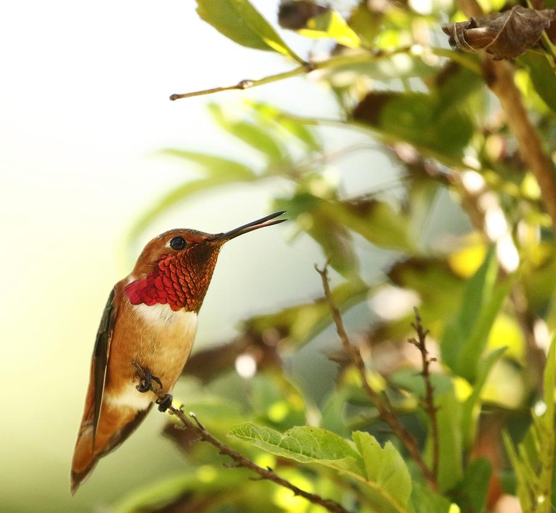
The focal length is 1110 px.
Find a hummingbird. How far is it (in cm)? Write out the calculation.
Pixel: (147, 337)
Edge pixels: (70, 490), (201, 233)
Size in pixels = sqrt((201 - 70)^2 + (490 - 233)^2) = 288 px
Actual size: about 7.2 cm
Distance = focal length * actual size / size in pixels = 1110 * 7.2 / 288 = 27.8 cm
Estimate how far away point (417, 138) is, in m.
0.377
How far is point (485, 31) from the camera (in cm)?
25.0
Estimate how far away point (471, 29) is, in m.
0.250
